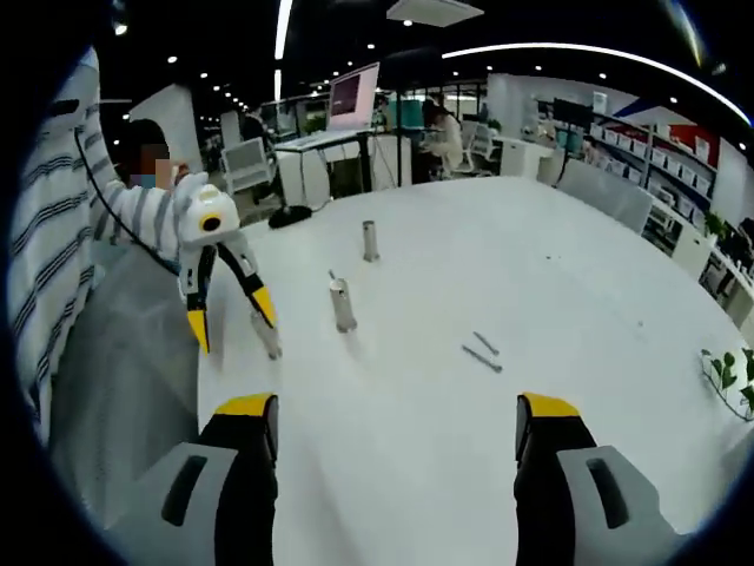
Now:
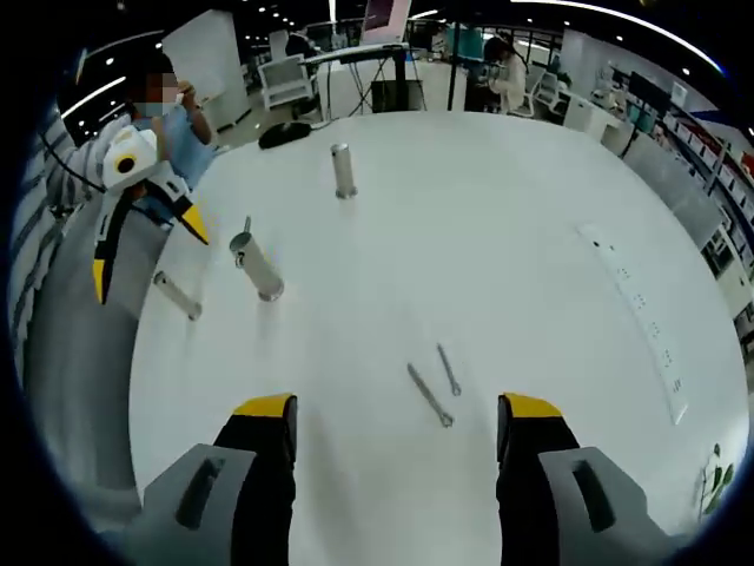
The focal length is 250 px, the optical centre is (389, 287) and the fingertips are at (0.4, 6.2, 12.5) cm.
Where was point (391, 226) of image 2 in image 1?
[413, 276]
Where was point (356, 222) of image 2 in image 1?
[387, 278]
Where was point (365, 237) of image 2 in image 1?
[399, 284]
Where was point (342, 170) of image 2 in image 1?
[370, 240]
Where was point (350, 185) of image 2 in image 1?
[374, 251]
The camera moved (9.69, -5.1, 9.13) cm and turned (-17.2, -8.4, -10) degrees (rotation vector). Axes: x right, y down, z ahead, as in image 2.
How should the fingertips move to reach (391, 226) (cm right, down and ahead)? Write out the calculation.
In image 1: (413, 276)
Lens distortion: small
Corrected for the turn = (413, 276) rotated by (17.2, 8.4, 10) degrees = (462, 205)
Disparity in x = 462 − 391 = 71 px
Pixels from centre = 462 − 389 = 73 px
Depth = (focal length × move right − pixels from centre × move ahead) ÷ disparity = (250 × 9.69 − 73 × 9.13) ÷ 71 = (2422.5 − 666.49) ÷ 71 = 1756.01 ÷ 71 = 24.7 cm
Right of the camera = (x − centre x) × depth ÷ focal length = (391 − 389) × 24.7 ÷ 250 = 0.2 cm
Down from the camera = (y − centre y) × depth ÷ focal length = (226 − 287) × 24.7 ÷ 250 = -6.0 cm
Offset = (right, down, depth) − fingertips = (0.2, -6.0, 24.7) − (0.4, 6.2, 12.5) = (-0.2, -12.2, 12.2) cm
Between the fingers? no
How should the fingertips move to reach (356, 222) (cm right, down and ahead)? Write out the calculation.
In image 1: (387, 278)
Lens distortion: small
Corrected for the turn = (387, 278) rotated by (17.2, 8.4, 10) degrees = (434, 203)
Disparity in x = 434 − 356 = 78 px
Pixels from centre = 434 − 389 = 45 px
Depth = (focal length × move right − pixels from centre × move ahead) ÷ disparity = (250 × 9.69 − 45 × 9.13) ÷ 78 = (2422.5 − 410.85) ÷ 78 = 2011.65 ÷ 78 = 25.8 cm
Right of the camera ≈ -3.5 cm
Down from the camera ≈ -6.9 cm
Offset = (right, down, depth) − fingertips = (-3.5, -6.9, 25.8) − (0.4, 6.2, 12.5) = (-3.9, -13.1, 13.3) cm
Between the fingers? no
